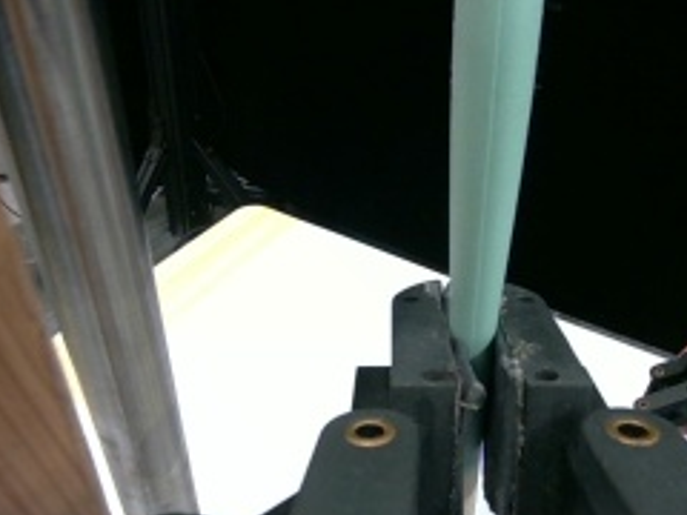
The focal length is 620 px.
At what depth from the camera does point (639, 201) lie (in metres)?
1.107

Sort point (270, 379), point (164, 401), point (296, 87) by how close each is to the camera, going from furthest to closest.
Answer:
1. point (296, 87)
2. point (270, 379)
3. point (164, 401)

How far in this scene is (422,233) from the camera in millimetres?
1412

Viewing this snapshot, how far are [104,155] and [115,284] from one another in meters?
0.026

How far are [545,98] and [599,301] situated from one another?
43.2 cm

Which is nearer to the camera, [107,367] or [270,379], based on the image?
[107,367]

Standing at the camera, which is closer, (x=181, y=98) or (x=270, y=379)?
(x=270, y=379)

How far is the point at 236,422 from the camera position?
480 mm

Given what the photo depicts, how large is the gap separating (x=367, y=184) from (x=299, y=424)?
100.2 centimetres

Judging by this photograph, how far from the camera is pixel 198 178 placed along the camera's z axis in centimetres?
157.6

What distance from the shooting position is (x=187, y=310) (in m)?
0.589

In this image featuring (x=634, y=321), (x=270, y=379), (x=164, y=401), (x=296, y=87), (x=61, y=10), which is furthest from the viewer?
(x=296, y=87)

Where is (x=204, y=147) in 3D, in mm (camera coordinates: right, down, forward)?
(-325, -261, 1540)

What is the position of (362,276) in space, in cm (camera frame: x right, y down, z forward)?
(2.0, 1.9, 62.1)

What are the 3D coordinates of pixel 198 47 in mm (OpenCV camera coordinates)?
(-314, -464, 1438)

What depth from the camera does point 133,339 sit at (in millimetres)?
114

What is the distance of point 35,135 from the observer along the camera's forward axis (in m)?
0.092

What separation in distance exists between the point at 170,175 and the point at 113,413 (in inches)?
59.49

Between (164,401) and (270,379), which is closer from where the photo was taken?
(164,401)

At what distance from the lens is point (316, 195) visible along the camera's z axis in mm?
1523

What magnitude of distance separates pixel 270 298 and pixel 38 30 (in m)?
0.517

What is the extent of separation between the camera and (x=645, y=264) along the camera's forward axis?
1.149 metres

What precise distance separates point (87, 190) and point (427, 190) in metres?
1.281
